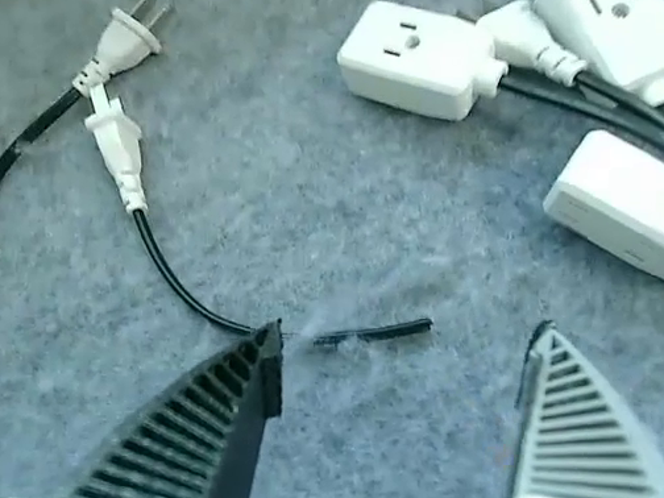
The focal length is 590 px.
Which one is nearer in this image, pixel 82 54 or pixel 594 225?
pixel 594 225

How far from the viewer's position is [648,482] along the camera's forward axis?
0.267 feet

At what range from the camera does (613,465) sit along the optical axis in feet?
0.279

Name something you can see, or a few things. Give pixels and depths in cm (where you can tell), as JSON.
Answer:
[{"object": "black cord", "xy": [373, 333]}, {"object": "grey carpet", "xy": [327, 493], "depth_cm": 18.7}]

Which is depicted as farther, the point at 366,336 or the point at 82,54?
the point at 82,54

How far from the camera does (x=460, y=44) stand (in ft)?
0.667

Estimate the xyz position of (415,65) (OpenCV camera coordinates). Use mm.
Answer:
(28, -62, 205)

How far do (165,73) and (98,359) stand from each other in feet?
0.418

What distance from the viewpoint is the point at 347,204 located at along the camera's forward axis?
0.720 ft

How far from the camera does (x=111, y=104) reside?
25.4 cm

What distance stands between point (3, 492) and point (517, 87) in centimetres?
23.0

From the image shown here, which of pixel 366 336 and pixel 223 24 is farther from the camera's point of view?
pixel 223 24

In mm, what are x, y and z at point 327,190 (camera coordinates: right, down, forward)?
(-2, -22, 224)

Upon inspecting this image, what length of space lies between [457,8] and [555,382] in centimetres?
17.9

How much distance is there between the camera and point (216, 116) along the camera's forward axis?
24.8 centimetres

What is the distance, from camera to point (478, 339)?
0.192 m

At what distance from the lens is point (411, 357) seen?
19.5 centimetres

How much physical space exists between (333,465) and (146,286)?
0.099 meters
